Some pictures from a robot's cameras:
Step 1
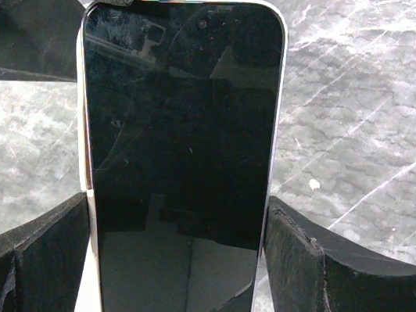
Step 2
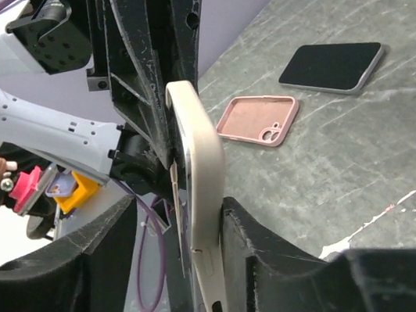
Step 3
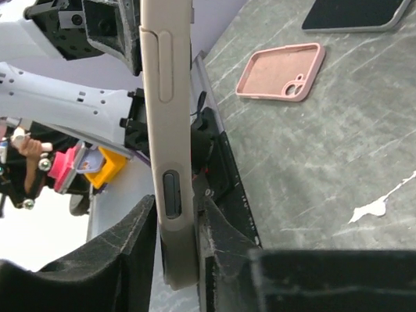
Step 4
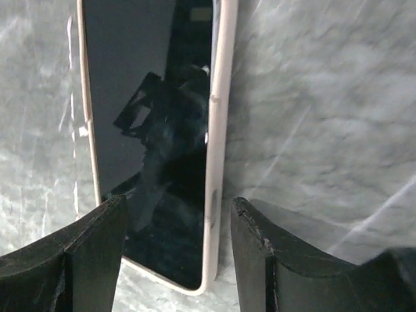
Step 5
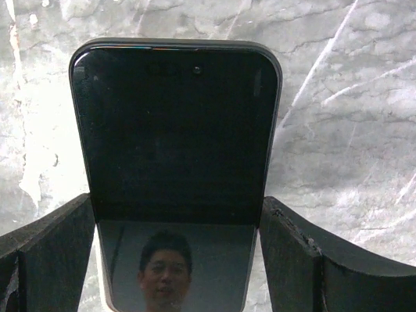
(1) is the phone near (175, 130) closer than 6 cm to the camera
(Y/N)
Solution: N.
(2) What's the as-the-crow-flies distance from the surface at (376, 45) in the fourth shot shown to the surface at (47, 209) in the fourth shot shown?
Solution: 23.0 cm.
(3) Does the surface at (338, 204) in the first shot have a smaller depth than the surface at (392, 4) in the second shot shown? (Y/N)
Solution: Y.
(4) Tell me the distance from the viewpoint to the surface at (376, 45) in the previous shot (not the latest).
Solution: 11.1 cm.
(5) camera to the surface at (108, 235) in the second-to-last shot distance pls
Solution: 11.3 cm.
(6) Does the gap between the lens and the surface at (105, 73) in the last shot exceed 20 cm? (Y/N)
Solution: N.
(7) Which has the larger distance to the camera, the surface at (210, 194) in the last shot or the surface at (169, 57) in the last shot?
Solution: The surface at (210, 194) in the last shot.
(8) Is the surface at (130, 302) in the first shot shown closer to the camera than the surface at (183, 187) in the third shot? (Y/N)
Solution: N.
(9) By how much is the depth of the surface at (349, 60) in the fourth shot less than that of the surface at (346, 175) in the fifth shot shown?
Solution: 5.9 cm.
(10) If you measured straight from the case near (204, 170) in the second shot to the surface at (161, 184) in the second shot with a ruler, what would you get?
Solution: 40.3 cm.
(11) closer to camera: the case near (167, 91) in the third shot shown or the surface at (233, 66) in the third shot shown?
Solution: The case near (167, 91) in the third shot shown.
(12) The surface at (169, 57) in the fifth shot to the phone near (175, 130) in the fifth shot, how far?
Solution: 2.6 cm.
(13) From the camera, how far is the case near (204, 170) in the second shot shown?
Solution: 11.9 cm.
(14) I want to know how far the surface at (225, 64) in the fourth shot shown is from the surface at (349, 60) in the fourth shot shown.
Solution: 4.3 cm.
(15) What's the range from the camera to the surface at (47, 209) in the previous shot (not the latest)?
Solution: 24.3 cm.
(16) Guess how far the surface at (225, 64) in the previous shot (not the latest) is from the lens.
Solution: 12.7 cm.
